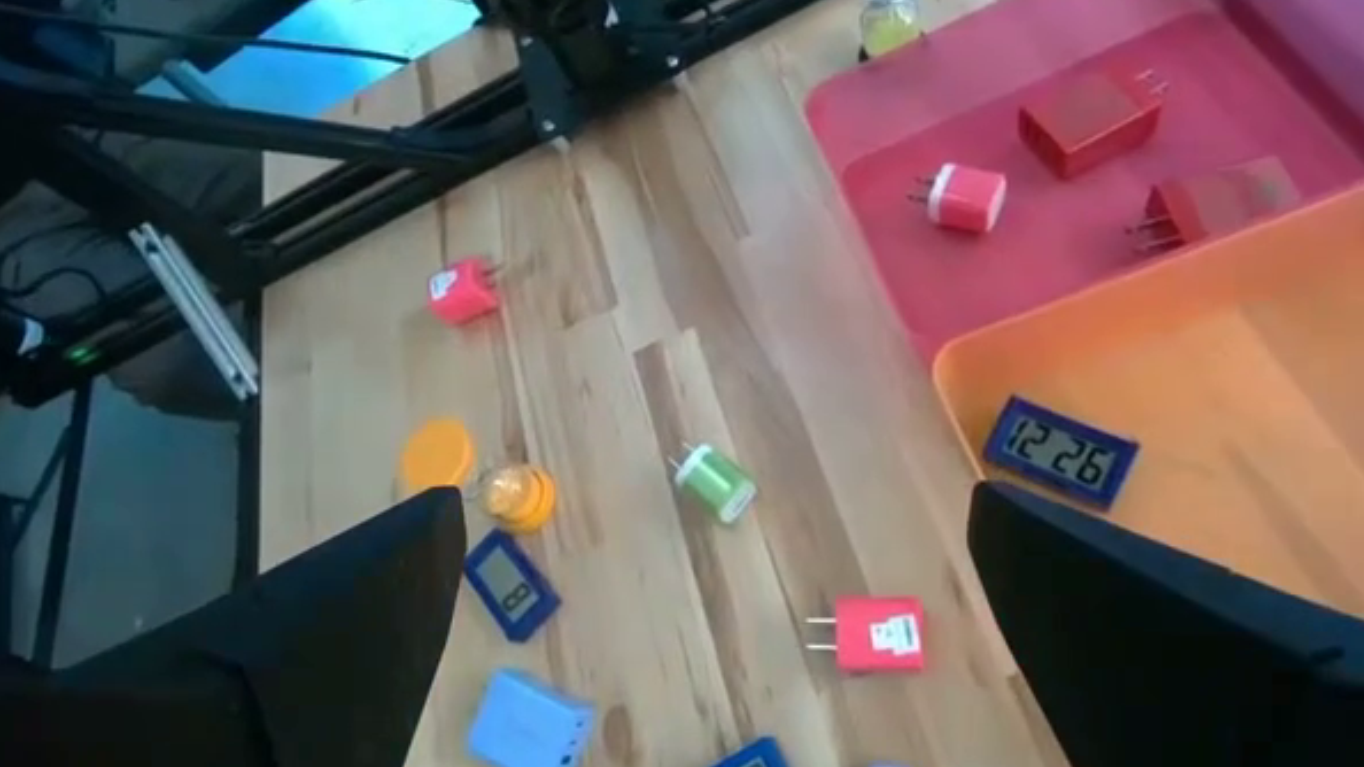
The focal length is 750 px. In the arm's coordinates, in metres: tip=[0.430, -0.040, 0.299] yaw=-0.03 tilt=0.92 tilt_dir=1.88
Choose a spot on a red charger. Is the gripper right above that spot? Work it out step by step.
Red charger: pixel (878, 639)
Going straight down, the gripper lands at: (937, 694)
Offset right in the picture ≈ -0.020 m
Offset up in the picture ≈ 0.021 m
Picture right, in the arm's axes = (cos(yaw), sin(yaw)) = (cos(-0.03), sin(-0.03)) = (1.000, -0.030)
Picture up, in the arm's axes = (-sin(yaw), cos(yaw)) = (0.030, 1.000)
Move = offset right · picture right + offset up · picture up = -0.020 · (1.000, -0.030) + 0.021 · (0.030, 1.000) = (-0.019, 0.022) m
New position = tip + move = (0.430, -0.040) + (-0.019, 0.022) = (0.411, -0.018) m
Distance to move = √((-0.019)² + 0.022²) = 0.029 m
Lined up (within 0.02 m)? 0.029 ≥ 0.02, so no
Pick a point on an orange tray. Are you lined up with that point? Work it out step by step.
Orange tray: pixel (1291, 407)
Going straight down, the gripper lands at: (937, 694)
Offset right in the picture ≈ 0.178 m
Offset up in the picture ≈ 0.118 m
Picture right, in the arm's axes = (cos(yaw), sin(yaw)) = (cos(-0.03), sin(-0.03)) = (1.000, -0.030)
Picture up, in the arm's axes = (-sin(yaw), cos(yaw)) = (0.030, 1.000)
Move = offset right · picture right + offset up · picture up = 0.178 · (1.000, -0.030) + 0.118 · (0.030, 1.000) = (0.182, 0.113) m
New position = tip + move = (0.430, -0.040) + (0.182, 0.113) = (0.612, 0.073) m
Distance to move = √(0.182² + 0.113²) = 0.214 m
Lined up (within 0.02 m)? 0.214 ≥ 0.02, so no
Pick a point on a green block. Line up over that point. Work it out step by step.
Green block: pixel (710, 481)
Going straight down, the gripper lands at: (937, 694)
Offset right in the picture ≈ -0.098 m
Offset up in the picture ≈ 0.109 m
Picture right, in the arm's axes = (cos(yaw), sin(yaw)) = (cos(-0.03), sin(-0.03)) = (1.000, -0.030)
Picture up, in the arm's axes = (-sin(yaw), cos(yaw)) = (0.030, 1.000)
Move = offset right · picture right + offset up · picture up = -0.098 · (1.000, -0.030) + 0.109 · (0.030, 1.000) = (-0.095, 0.112) m
New position = tip + move = (0.430, -0.040) + (-0.095, 0.112) = (0.335, 0.072) m
Distance to move = √((-0.095)² + 0.112²) = 0.147 m
Lined up to begin with (within 0.02 m)? 0.147 ≥ 0.02, so no
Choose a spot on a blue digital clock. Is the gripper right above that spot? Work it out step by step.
Blue digital clock: pixel (1059, 451)
Going straight down, the gripper lands at: (937, 694)
Offset right in the picture ≈ 0.076 m
Offset up in the picture ≈ 0.106 m
Picture right, in the arm's axes = (cos(yaw), sin(yaw)) = (cos(-0.03), sin(-0.03)) = (1.000, -0.030)
Picture up, in the arm's axes = (-sin(yaw), cos(yaw)) = (0.030, 1.000)
Move = offset right · picture right + offset up · picture up = 0.076 · (1.000, -0.030) + 0.106 · (0.030, 1.000) = (0.079, 0.104) m
New position = tip + move = (0.430, -0.040) + (0.079, 0.104) = (0.509, 0.064) m
Distance to move = √(0.079² + 0.104²) = 0.131 m
Lined up (within 0.02 m)? 0.131 ≥ 0.02, so no
